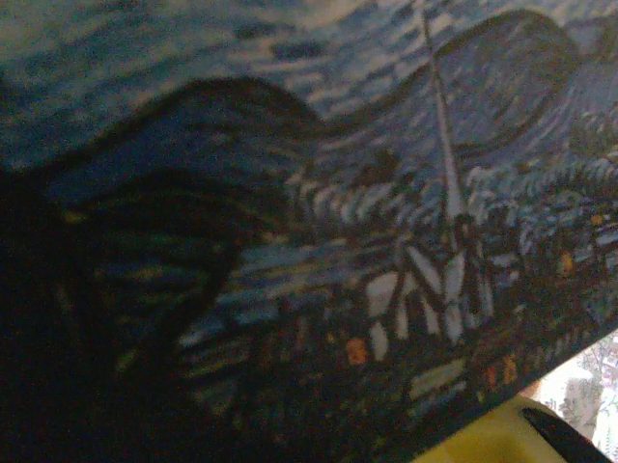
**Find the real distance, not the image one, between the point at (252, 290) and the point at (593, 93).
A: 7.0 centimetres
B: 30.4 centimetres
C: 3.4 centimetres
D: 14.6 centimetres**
A: 7.0 centimetres

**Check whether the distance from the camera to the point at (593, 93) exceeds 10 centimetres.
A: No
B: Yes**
A: No

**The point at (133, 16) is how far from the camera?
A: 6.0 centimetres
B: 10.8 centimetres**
A: 6.0 centimetres

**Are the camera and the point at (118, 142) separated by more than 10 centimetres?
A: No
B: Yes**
A: No

